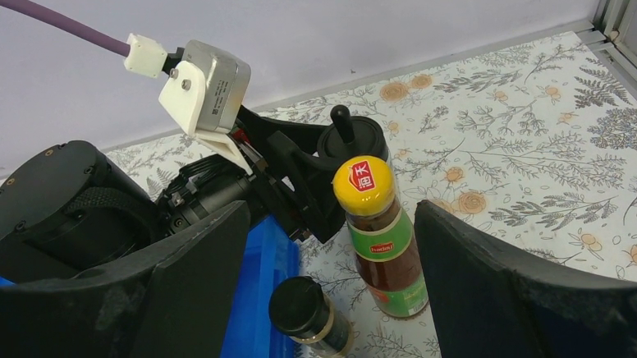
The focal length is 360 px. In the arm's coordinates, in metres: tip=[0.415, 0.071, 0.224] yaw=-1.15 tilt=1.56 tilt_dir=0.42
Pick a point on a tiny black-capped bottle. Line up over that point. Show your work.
Tiny black-capped bottle: pixel (305, 316)
Where the gripper would land: (401, 337)
Gap right in the picture ≈ -0.052 m
Gap up in the picture ≈ -0.008 m (as if seen from straight overhead; perspective puts the point's pixel above the landing spot)
Picture right, in the arm's axes = (cos(yaw), sin(yaw)) = (cos(-1.15), sin(-1.15)) = (0.408, -0.913)
Picture up, in the arm's axes = (-sin(yaw), cos(yaw)) = (0.913, 0.408)
Move = gap right * picture right + gap up * picture up = -0.052 * (0.408, -0.913) + (-0.008) * (0.913, 0.408) = (-0.029, 0.044) m
Target = tip + move = (0.415, 0.071) + (-0.029, 0.044) = (0.386, 0.115) m
Distance to move = sqrt((-0.029)^2 + 0.044^2) = 0.053 m
Already lined up (within 0.02 m)? 0.053 >= 0.02, so no
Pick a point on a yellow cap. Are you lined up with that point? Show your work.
Yellow cap: pixel (363, 179)
Where the gripper would land: (401, 337)
Gap right in the picture ≈ 0.010 m (as if seen from straight overhead; perspective puts the point's pixel left of the landing spot)
Gap up in the picture ≈ 0.034 m
Picture right, in the arm's axes = (cos(yaw), sin(yaw)) = (cos(-1.15), sin(-1.15)) = (0.408, -0.913)
Picture up, in the arm's axes = (-sin(yaw), cos(yaw)) = (0.913, 0.408)
Move = gap right * picture right + gap up * picture up = 0.010 * (0.408, -0.913) + 0.034 * (0.913, 0.408) = (0.035, 0.005) m
Target = tip + move = (0.415, 0.071) + (0.035, 0.005) = (0.450, 0.076) m
Distance to move = sqrt(0.035^2 + 0.005^2) = 0.035 m
Lined up (within 0.02 m)? 0.035 >= 0.02, so no
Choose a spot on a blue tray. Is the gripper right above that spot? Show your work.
Blue tray: pixel (273, 250)
Where the gripper would land: (401, 337)
Gap right in the picture ≈ -0.090 m
Gap up in the picture ≈ 0.056 m
Picture right, in the arm's axes = (cos(yaw), sin(yaw)) = (cos(-1.15), sin(-1.15)) = (0.408, -0.913)
Picture up, in the arm's axes = (-sin(yaw), cos(yaw)) = (0.913, 0.408)
Move = gap right * picture right + gap up * picture up = -0.090 * (0.408, -0.913) + 0.056 * (0.913, 0.408) = (0.014, 0.105) m
Target = tip + move = (0.415, 0.071) + (0.014, 0.105) = (0.429, 0.176) m
Distance to move = sqrt(0.014^2 + 0.105^2) = 0.106 m
Lined up (within 0.02 m)? 0.106 >= 0.02, so no
